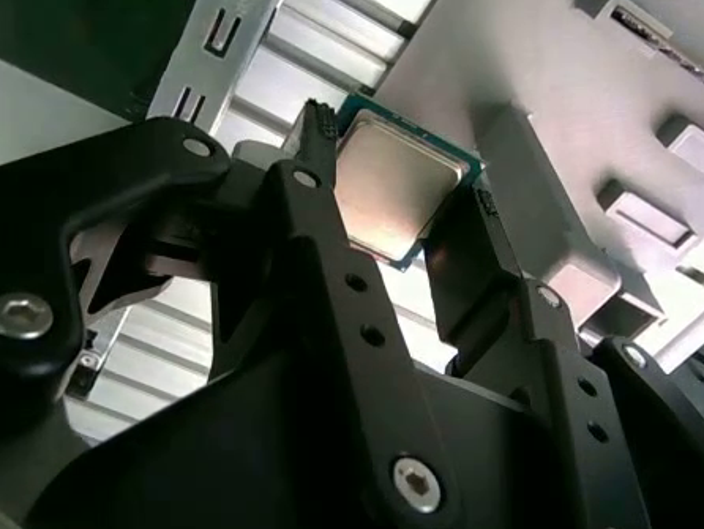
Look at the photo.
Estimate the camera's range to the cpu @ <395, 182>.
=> 15cm
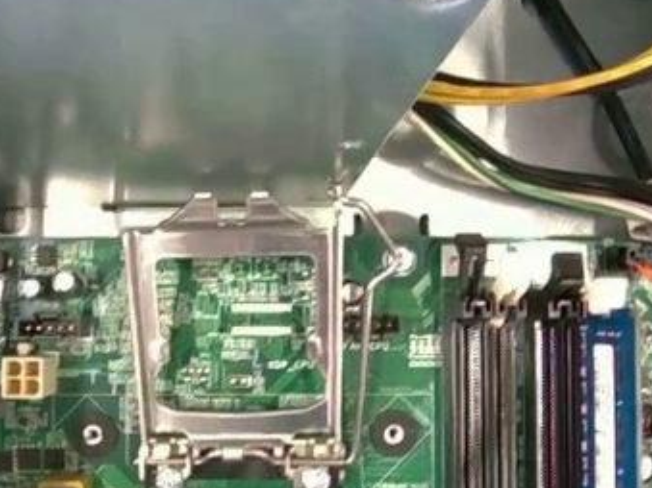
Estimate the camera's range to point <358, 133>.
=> 12cm
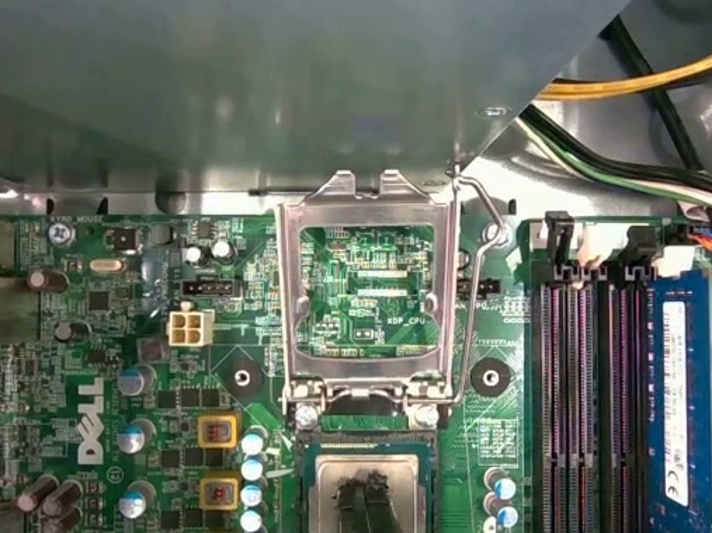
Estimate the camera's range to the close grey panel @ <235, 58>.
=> 8cm
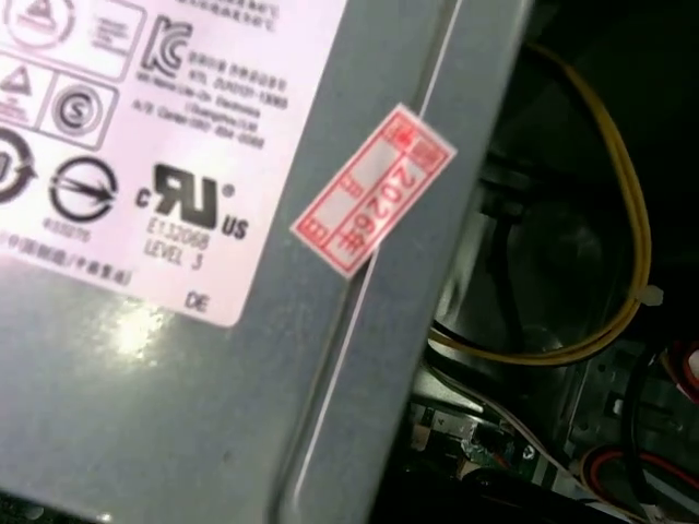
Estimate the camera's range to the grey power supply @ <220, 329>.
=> 4cm
